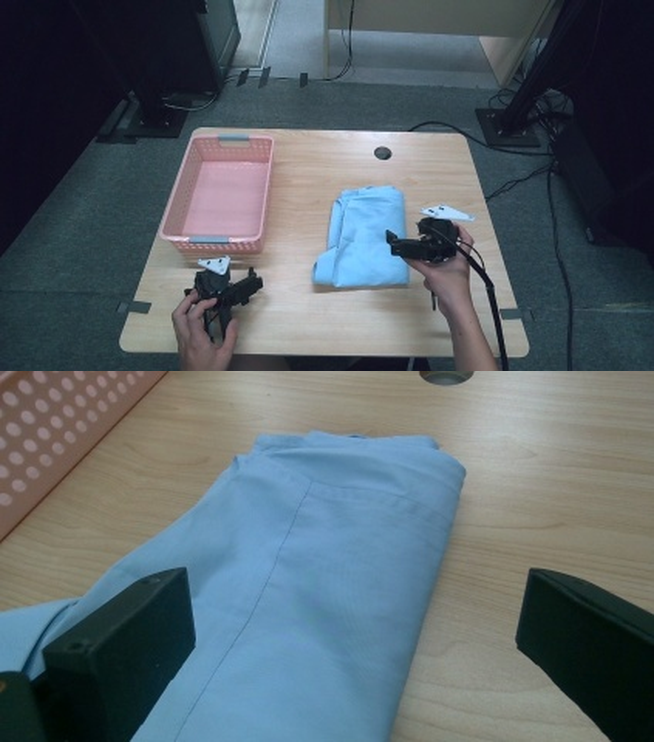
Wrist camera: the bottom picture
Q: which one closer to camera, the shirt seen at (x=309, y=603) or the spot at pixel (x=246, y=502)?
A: shirt seen at (x=309, y=603)
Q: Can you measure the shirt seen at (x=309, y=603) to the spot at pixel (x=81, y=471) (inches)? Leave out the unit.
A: 10.7
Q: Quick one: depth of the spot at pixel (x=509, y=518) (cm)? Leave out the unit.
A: 22.2
